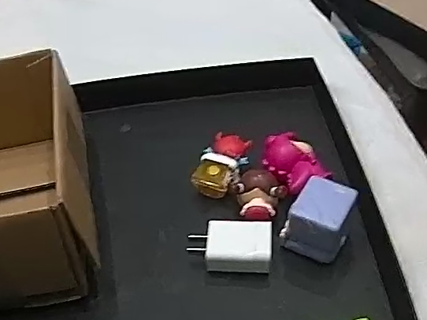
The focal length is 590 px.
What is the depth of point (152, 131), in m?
0.538
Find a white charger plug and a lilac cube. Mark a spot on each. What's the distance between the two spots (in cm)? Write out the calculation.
White charger plug: at (240, 246), depth ~ 41.0 cm
Lilac cube: at (319, 218), depth ~ 39.0 cm
Offset across the image ~ 5.5 cm
Depth offset = 41.0 - 39.0 = 2.0 cm
Distance = sqrt(offset across the image**2 + depth offset**2) = sqrt(5.5**2 + 2.0**2) = 5.9 cm
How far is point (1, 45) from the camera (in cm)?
72.8
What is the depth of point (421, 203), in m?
0.426
